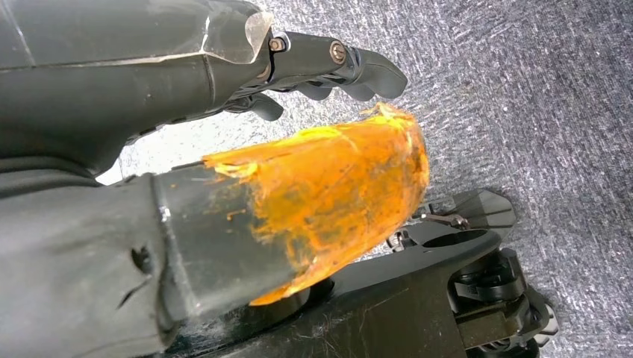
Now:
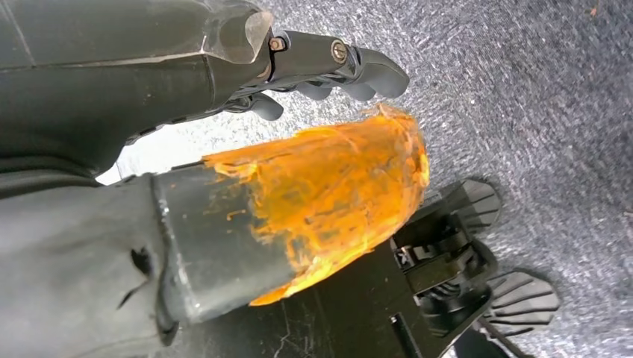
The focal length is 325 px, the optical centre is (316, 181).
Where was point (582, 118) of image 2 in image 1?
[622, 145]
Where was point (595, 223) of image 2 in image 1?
[611, 255]
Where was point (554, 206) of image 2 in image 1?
[572, 232]
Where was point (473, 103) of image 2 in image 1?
[505, 110]
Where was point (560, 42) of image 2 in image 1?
[616, 58]
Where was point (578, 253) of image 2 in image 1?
[586, 281]
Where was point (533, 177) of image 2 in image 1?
[555, 198]
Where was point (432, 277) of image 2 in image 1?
[488, 332]
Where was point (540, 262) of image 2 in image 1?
[545, 285]
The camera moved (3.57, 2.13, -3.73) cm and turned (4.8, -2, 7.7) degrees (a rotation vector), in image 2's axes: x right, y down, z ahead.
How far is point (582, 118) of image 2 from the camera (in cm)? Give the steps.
Match in image 1: (622, 145)
Lens distortion: small
Corrected for the turn = (622, 145) rotated by (-4.8, 2, -7.7) degrees = (634, 129)
Disparity in x = 634 - 582 = 52 px
Pixels from centre = 634 - 316 = 318 px
Depth = (focal length * move right - pixels from centre * move ahead) / disparity = (325 * 3.57 - 318 * (-3.73)) / 52 = (1160.25 - (-1186.14)) / 52 = 2346.39 / 52 = 45.1 cm
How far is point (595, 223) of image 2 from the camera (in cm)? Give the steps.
Match in image 1: (611, 255)
Lens distortion: small
Corrected for the turn = (611, 255) rotated by (-4.8, 2, -7.7) degrees = (648, 244)
Disparity in x = 648 - 595 = 53 px
Pixels from centre = 648 - 316 = 332 px
Depth = (focal length * move right - pixels from centre * move ahead) / disparity = (325 * 3.57 - 332 * (-3.73)) / 53 = (1160.25 - (-1238.36)) / 53 = 2398.61 / 53 = 45.3 cm
